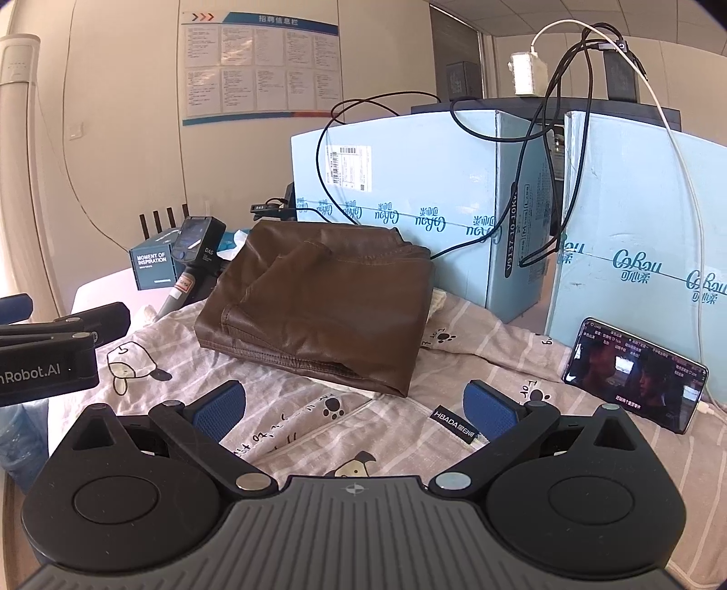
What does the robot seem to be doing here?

It seems to be getting ready to handle or fold the brown garment lying on the cloth-covered surface.

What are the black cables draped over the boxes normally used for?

Cables like these are normally used to carry power or data between electronic devices.

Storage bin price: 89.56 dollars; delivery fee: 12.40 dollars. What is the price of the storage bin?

The storage bin costs 89.56 dollars.

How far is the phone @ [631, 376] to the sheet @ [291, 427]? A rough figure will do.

The straight-line distance between the phone @ [631, 376] and the sheet @ [291, 427] is 32 cm.

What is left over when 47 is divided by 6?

Dividing 47 by 6 leaves a remainder of 5.

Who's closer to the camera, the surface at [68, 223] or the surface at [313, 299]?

In the depth comparison of the surface at [68, 223] and the surface at [313, 299], the closer one is the surface at [313, 299].

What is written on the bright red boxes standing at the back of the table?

The boxes at the back are light blue rather than red, and they have Cobon printed on them along with some Chinese characters.

